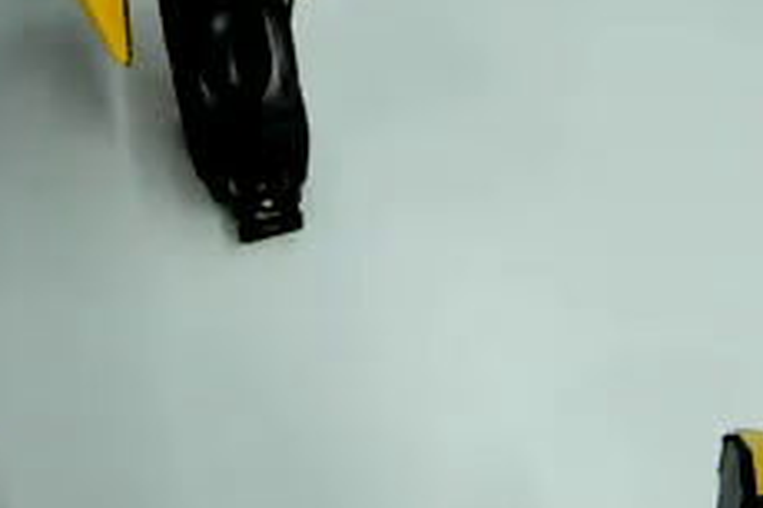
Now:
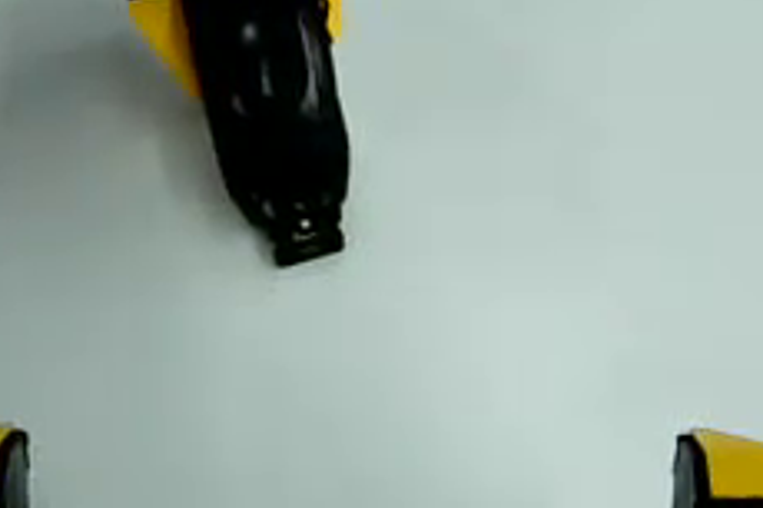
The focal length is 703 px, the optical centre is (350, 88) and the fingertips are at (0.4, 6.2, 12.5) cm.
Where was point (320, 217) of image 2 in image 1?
[281, 197]
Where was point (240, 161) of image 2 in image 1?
[206, 143]
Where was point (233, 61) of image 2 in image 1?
[202, 49]
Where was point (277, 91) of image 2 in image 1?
[243, 79]
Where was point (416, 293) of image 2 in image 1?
[373, 278]
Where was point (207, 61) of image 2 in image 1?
[178, 48]
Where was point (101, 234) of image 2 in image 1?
[73, 215]
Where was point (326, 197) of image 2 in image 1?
[287, 178]
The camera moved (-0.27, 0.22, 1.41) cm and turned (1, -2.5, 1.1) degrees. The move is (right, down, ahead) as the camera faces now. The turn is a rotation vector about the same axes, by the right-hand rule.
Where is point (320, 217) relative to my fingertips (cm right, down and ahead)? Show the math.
Match in image 1: (281, 197)
Lens distortion: small
Corrected for the turn = (281, 197) rotated by (-1, 2.5, -1.1) degrees = (314, 210)
Disparity in y = 210 - 217 = -7 px, too small to triangulate
Depth ≈ 23.7 cm
Right of the camera = (x - centre x) * depth / focal length = (320 - 350) * 23.7 / 703 = -1.0 cm
Down from the camera = (y - centre y) * depth / focal length = (217 - 88) * 23.7 / 703 = 4.3 cm
From the fingertips = (right, down, depth) - fingertips = (-1.0, 4.3, 23.7) - (0.4, 6.2, 12.5) = (-1.4, -1.9, 11.2) cm
Between the fingers? no
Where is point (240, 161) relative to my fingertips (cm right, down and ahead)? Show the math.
Match in image 1: (206, 143)
Lens distortion: small
Corrected for the turn = (206, 143) rotated by (-1, 2.5, -1.1) degrees = (239, 157)
Disparity in y = 157 - 161 = -4 px, too small to triangulate
Depth ≈ 23.8 cm
Right of the camera = (x - centre x) * depth / focal length = (240 - 350) * 23.8 / 703 = -3.7 cm
Down from the camera = (y - centre y) * depth / focal length = (161 - 88) * 23.8 / 703 = 2.5 cm
From the fingertips = (right, down, depth) - fingertips = (-3.7, 2.5, 23.8) - (0.4, 6.2, 12.5) = (-4.1, -3.7, 11.3) cm
Between the fingers? no
